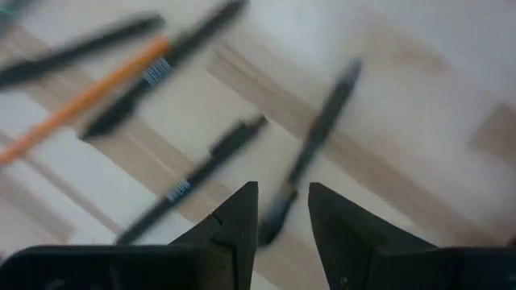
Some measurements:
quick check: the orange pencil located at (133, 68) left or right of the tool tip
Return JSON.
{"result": "left"}

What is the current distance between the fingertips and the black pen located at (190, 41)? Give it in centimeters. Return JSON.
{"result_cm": 11.9}

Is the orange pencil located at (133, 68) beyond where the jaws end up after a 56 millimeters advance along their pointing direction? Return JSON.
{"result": true}

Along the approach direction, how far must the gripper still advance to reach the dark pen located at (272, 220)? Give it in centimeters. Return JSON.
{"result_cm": 5.0}

